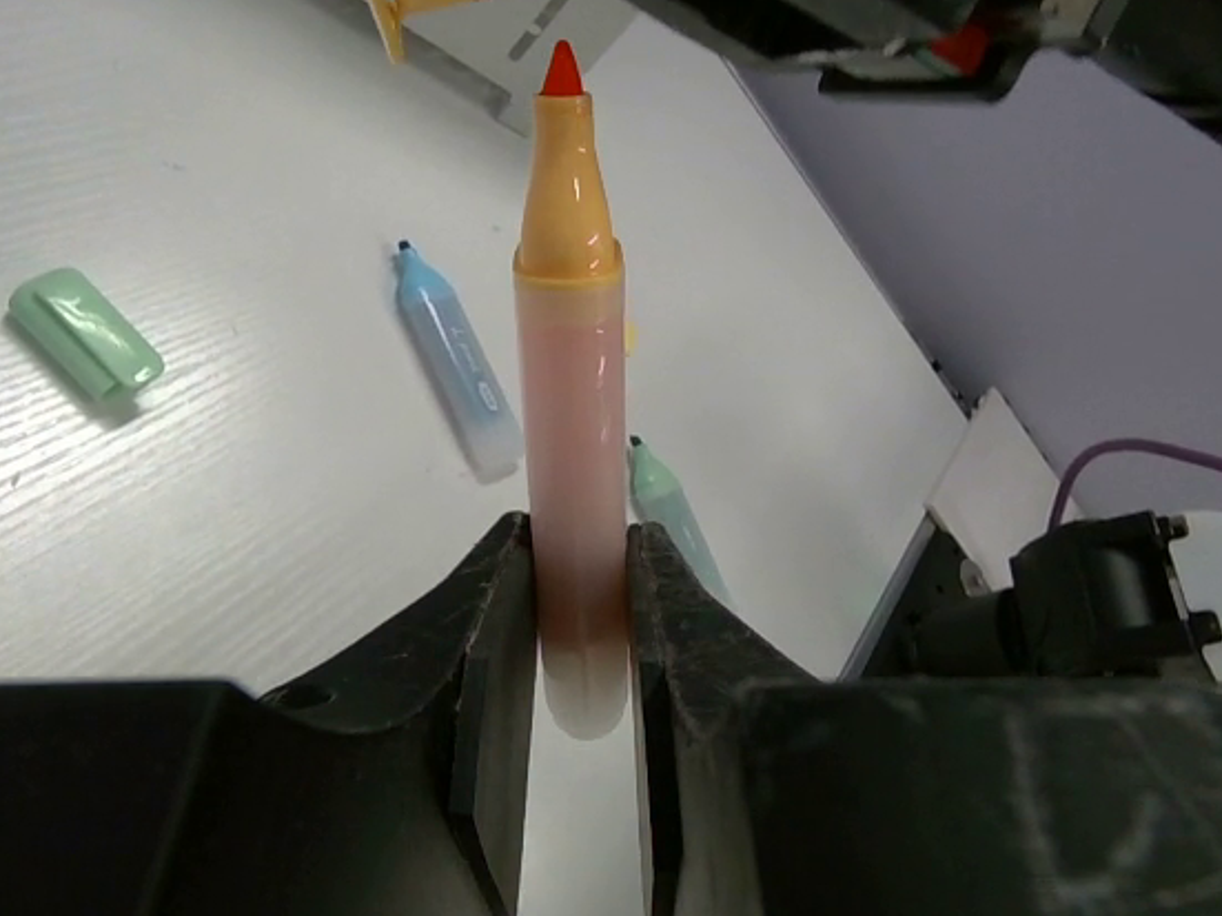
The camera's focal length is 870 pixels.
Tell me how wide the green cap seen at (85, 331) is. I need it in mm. 24
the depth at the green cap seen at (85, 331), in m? 0.255
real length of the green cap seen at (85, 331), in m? 0.044
